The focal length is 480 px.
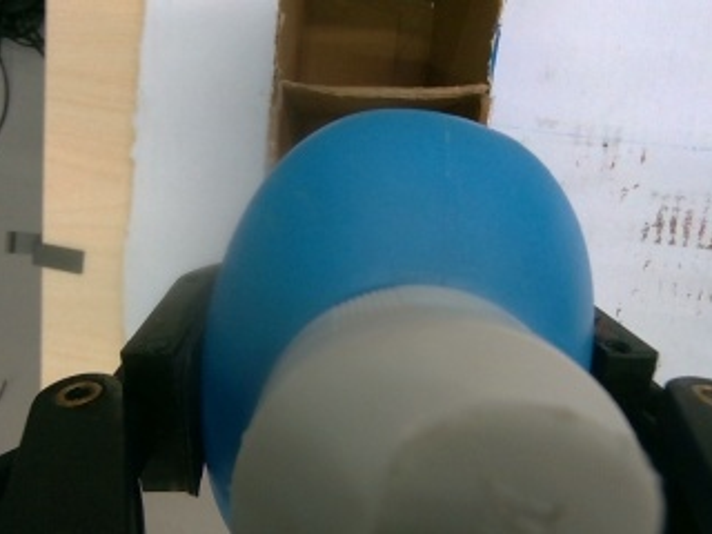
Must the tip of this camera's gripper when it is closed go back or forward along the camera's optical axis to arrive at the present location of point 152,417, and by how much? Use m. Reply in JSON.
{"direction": "back", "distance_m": 0.035}

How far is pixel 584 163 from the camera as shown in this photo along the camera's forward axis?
39.7 centimetres

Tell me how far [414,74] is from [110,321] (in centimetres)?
33.5

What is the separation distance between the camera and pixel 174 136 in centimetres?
38.0

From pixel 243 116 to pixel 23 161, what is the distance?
2.944 feet

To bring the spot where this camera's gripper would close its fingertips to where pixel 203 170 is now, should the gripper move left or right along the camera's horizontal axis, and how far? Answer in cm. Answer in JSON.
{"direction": "left", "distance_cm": 12.5}

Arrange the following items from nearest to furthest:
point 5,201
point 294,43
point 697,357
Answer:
point 294,43, point 697,357, point 5,201

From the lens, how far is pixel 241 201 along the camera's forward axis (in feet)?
1.281

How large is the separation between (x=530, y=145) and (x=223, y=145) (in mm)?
245

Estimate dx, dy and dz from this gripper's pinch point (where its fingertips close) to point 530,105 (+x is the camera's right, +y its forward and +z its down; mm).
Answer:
(135, 273, -133)

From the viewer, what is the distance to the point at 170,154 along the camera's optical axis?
382 mm

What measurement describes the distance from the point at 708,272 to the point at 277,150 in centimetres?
38.4

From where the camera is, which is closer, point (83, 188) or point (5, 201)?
point (83, 188)

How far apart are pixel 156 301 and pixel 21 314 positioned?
88.7 cm

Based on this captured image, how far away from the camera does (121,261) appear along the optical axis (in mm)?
411

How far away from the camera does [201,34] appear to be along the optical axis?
1.210 ft

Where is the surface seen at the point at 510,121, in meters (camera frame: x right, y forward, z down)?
(0.120, 0.389, -0.114)

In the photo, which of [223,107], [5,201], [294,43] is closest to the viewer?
[294,43]

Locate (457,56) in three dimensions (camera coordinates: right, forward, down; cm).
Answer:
(5.8, 28.7, -12.3)

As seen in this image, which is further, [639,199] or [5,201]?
[5,201]

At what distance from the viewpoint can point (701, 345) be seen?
1.411ft

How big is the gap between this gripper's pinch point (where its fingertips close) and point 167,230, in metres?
0.323

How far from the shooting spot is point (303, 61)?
0.356 meters

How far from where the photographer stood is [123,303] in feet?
1.371

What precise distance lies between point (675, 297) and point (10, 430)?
1.338 m

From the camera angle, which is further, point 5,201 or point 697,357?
point 5,201

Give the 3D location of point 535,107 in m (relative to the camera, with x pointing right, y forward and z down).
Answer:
(0.138, 0.388, -0.124)
